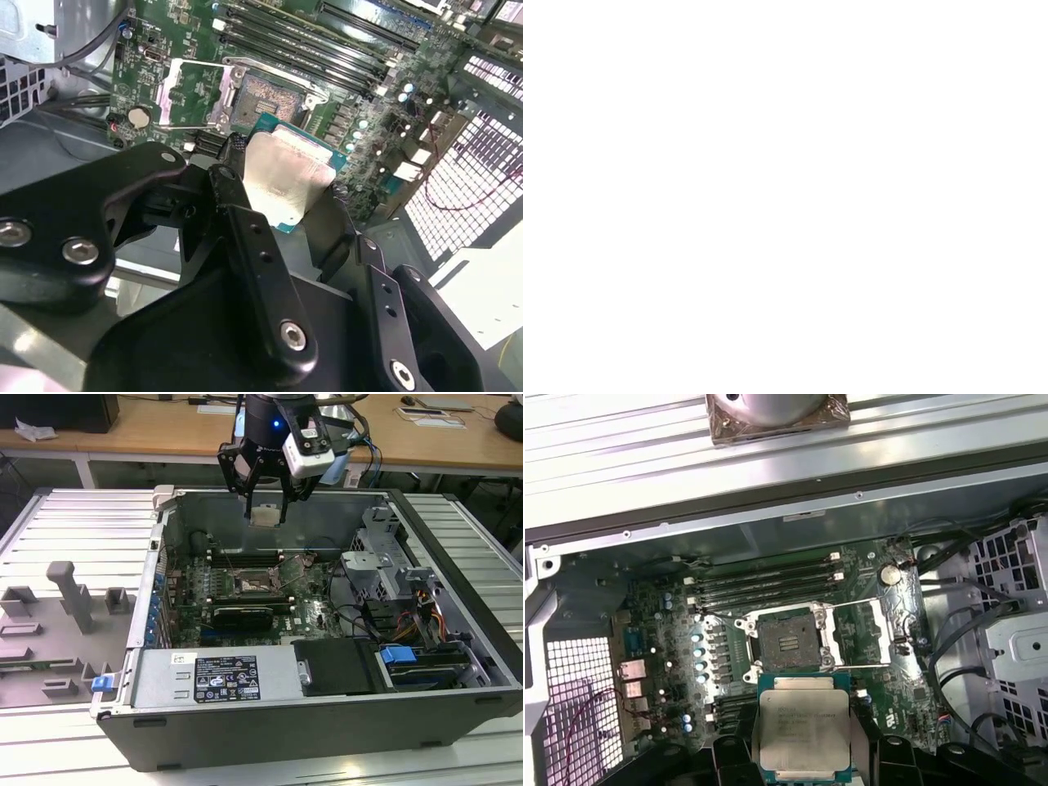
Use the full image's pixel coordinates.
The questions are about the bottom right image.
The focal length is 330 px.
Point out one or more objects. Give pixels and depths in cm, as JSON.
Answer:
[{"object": "green motherboard", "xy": [655, 631], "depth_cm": 33.3}, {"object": "cpu cover", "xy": [862, 632], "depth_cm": 32.9}]

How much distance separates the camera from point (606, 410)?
0.368 metres

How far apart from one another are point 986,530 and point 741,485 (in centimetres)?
26.1

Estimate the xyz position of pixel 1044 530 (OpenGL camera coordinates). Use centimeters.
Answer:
(20.5, 5.0, -25.3)

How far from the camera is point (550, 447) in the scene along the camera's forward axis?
1.199ft

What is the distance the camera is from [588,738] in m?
0.248

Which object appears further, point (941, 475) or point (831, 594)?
point (831, 594)

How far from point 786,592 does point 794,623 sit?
3.2cm

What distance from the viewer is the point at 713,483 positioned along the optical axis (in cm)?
37.2

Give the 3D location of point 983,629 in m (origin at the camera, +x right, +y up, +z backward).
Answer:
(0.154, -0.028, -0.249)

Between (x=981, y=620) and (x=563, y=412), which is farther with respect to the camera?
(x=563, y=412)

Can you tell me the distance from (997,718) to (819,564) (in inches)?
9.60

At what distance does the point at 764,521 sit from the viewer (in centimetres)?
22.7

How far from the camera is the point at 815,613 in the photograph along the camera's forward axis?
327 mm

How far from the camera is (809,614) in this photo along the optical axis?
32.7 cm

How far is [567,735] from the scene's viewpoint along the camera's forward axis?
0.226m

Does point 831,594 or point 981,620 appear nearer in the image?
point 981,620

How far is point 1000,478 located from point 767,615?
222 mm
